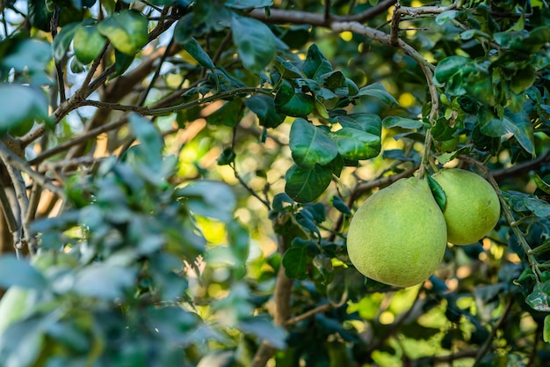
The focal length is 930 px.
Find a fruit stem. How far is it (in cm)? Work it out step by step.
Location: (425, 155)
Edge pixels: (420, 179), (430, 127)
Apparent size = √((430 − 420)² + (179 − 127)²) = 53 px
Actual size ≈ 8.1 cm
Depth = focal length × actual size ÷ apparent size = 930 × 8.1 ÷ 53 = 142.1 cm
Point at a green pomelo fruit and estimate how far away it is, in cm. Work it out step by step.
Location: (398, 234)
Edge pixels: (378, 281), (423, 179)
Apparent size = √((423 − 378)² + (281 − 179)²) = 111 px
Actual size ≈ 15.9 cm
Depth = focal length × actual size ÷ apparent size = 930 × 15.9 ÷ 111 = 133.2 cm
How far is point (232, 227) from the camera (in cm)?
99.5
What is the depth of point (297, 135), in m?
1.318
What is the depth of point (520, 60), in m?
1.256
